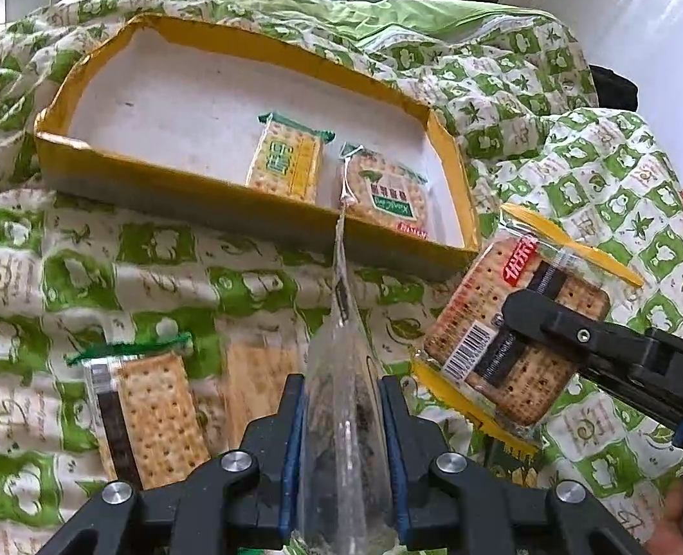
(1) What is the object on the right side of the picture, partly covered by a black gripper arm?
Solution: a packet of crackers
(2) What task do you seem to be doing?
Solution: sorting snack packs into a box
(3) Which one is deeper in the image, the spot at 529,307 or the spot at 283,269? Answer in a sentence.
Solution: Of the two, the spot at 283,269 and the spot at 529,307, the farther is the spot at 283,269.
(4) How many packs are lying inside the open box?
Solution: There are two packs inside the box.
